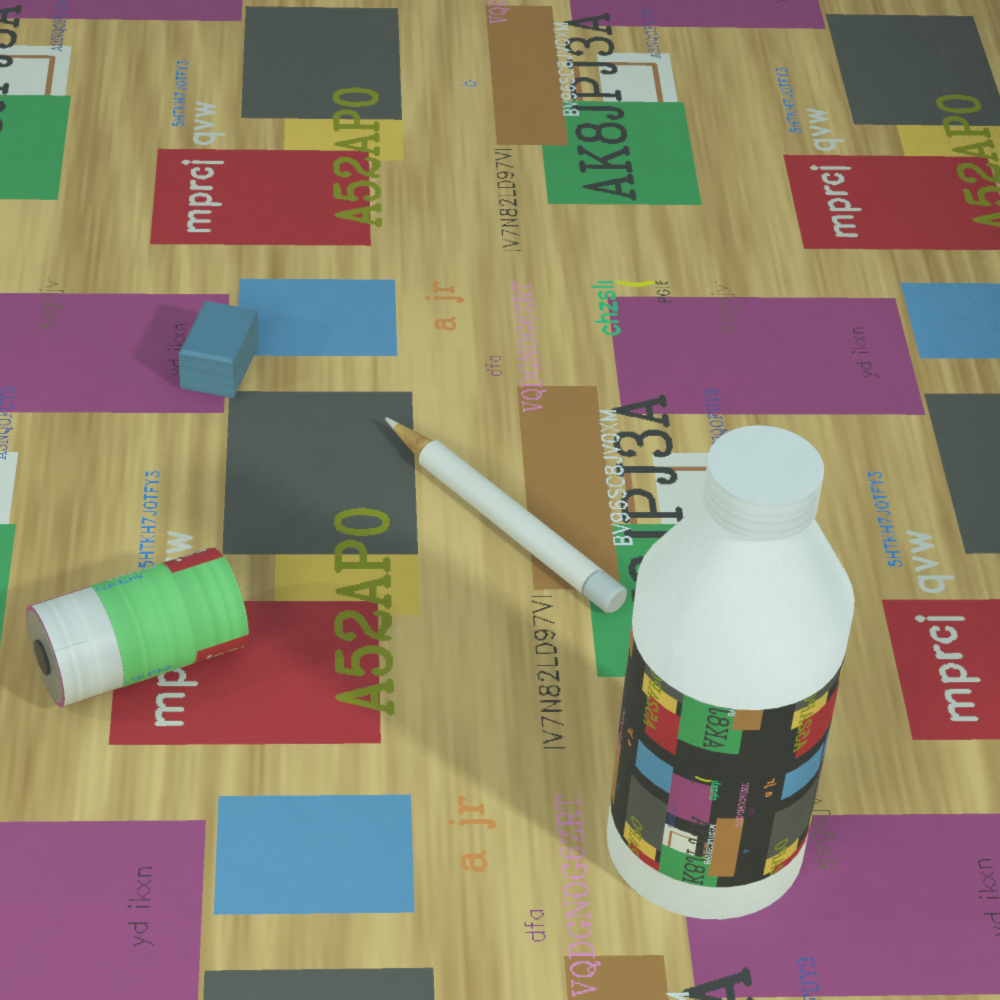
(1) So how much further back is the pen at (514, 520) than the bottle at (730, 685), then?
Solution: 17.2 centimetres
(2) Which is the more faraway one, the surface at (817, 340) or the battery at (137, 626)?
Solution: The surface at (817, 340)
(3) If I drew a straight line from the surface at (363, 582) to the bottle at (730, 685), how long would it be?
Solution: 19.4 centimetres
